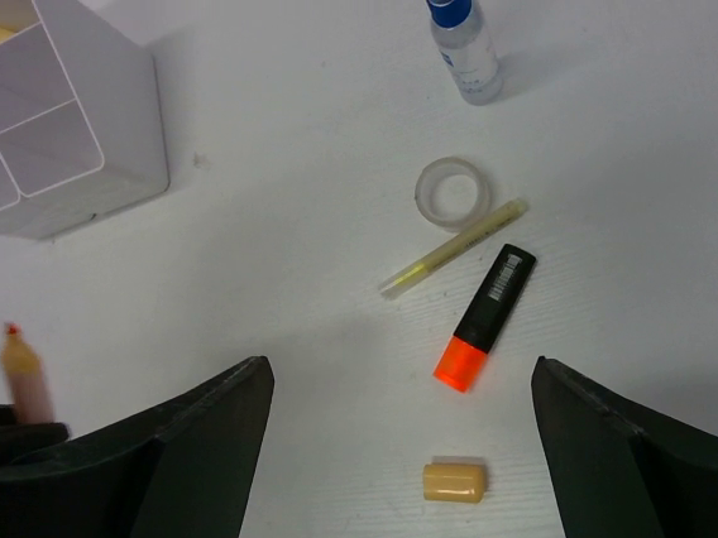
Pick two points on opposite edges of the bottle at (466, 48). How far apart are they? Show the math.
Physical size ≈ 3.0 cm
Opposite edges: (442, 56), (490, 41)
Apparent size = √((490 − 442)² + (56 − 41)²) = 50 px
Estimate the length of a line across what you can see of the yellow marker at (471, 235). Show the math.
Physical size ≈ 12.1 cm
Opposite edges: (382, 294), (524, 202)
Apparent size = √((524 − 382)² + (294 − 202)²) = 169 px
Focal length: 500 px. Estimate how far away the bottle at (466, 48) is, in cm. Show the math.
Depth = focal length × physical size / apparent size = 500 × 3.0 / 50 = 30.0 cm
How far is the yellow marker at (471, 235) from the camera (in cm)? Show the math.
Depth = focal length × physical size / apparent size = 500 × 12.1 / 169 = 35.8 cm
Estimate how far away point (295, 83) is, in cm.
41.9
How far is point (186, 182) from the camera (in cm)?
45.1
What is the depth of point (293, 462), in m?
0.392
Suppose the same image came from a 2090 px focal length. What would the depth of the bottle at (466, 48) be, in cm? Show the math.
Depth = focal length × physical size / apparent size = 2090 × 3.0 / 50 = 125.4 cm
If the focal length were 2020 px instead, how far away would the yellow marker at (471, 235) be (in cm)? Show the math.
Depth = focal length × physical size / apparent size = 2020 × 12.1 / 169 = 144.6 cm
